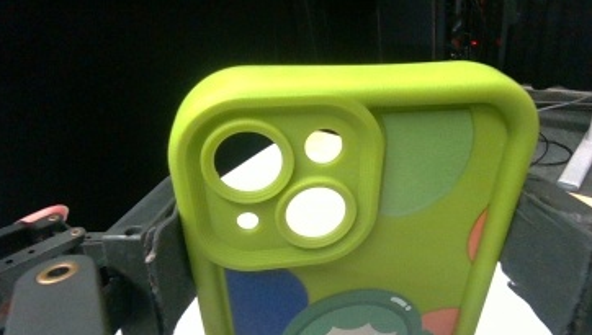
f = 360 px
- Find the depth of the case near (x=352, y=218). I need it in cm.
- Its depth is about 7.4 centimeters.
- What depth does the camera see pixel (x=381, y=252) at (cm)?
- About 8.1 centimeters.
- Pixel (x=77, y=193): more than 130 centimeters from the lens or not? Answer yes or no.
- no
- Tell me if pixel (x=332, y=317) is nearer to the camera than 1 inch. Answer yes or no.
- no
